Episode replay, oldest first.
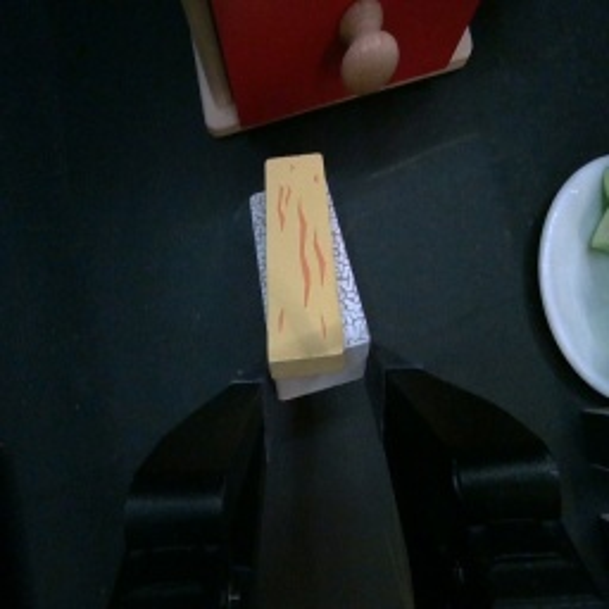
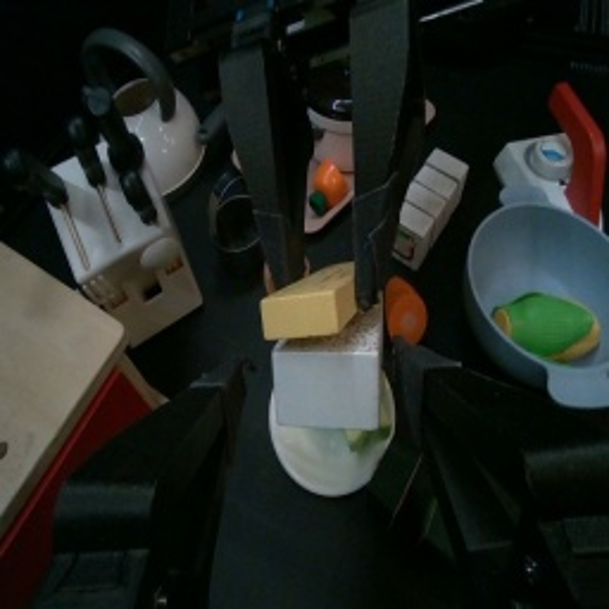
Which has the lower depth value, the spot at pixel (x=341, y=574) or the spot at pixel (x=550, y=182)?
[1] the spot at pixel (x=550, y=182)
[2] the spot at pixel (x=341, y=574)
[2]

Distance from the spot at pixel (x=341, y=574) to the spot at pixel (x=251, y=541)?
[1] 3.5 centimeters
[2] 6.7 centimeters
[2]

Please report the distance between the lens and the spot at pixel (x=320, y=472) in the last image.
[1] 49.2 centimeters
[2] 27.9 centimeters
[2]

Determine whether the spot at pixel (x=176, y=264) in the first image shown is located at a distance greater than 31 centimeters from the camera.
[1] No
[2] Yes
[1]

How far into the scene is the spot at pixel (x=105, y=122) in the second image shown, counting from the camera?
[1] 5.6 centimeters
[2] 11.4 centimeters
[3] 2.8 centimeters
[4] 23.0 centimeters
[4]

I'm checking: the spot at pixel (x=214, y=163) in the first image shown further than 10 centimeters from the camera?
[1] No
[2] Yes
[2]

